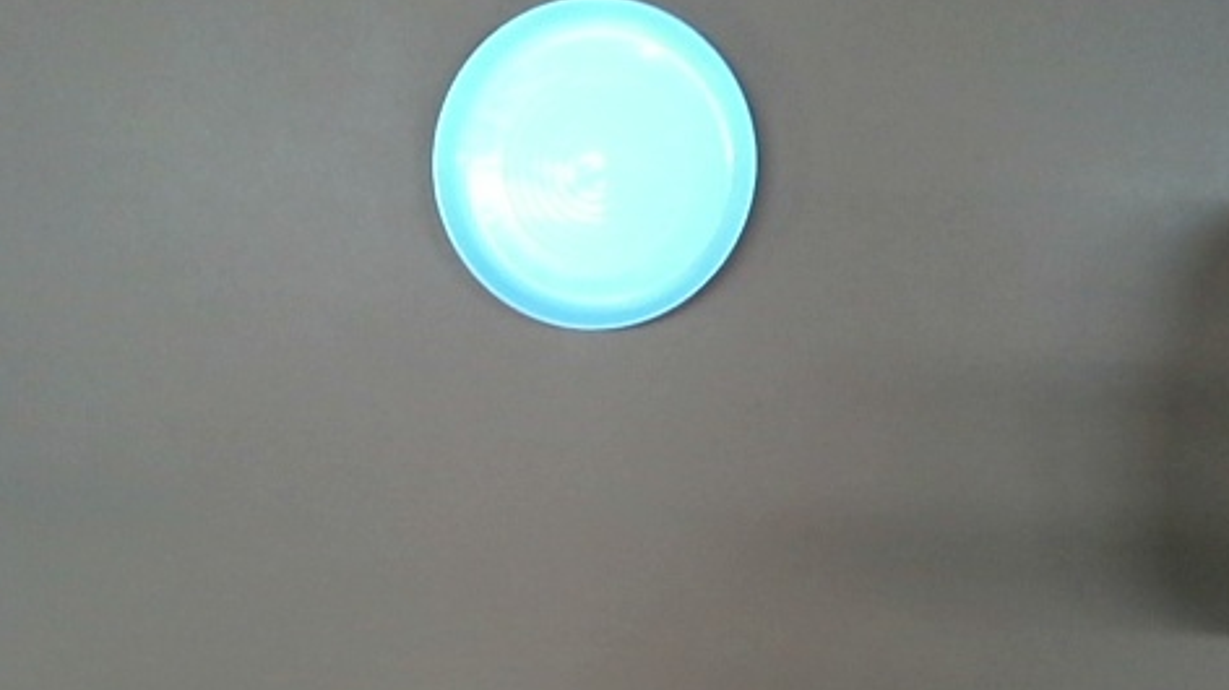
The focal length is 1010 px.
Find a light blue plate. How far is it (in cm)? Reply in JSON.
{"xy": [597, 134], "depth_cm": 58.2}
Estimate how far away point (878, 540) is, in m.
0.615
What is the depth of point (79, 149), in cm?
61.3
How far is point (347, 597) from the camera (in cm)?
64.7
